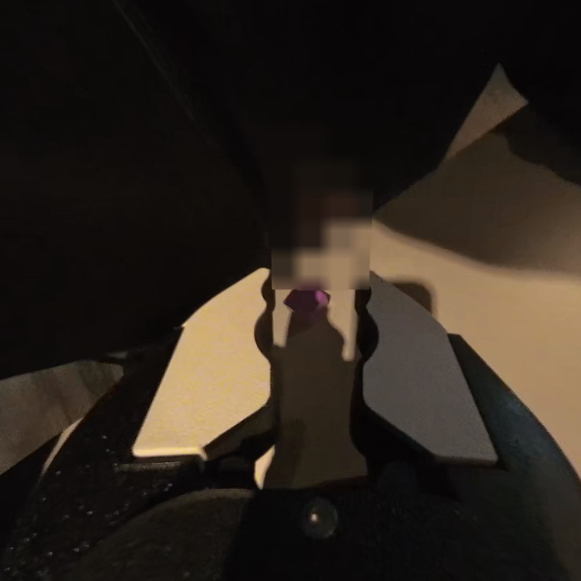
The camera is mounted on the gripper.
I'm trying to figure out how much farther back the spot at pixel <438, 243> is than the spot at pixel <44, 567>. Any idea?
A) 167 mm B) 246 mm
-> A) 167 mm
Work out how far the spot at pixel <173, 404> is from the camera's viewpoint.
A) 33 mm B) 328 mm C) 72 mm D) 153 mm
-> C) 72 mm
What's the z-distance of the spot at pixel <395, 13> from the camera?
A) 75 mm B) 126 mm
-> B) 126 mm
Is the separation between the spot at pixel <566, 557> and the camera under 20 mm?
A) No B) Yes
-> A) No
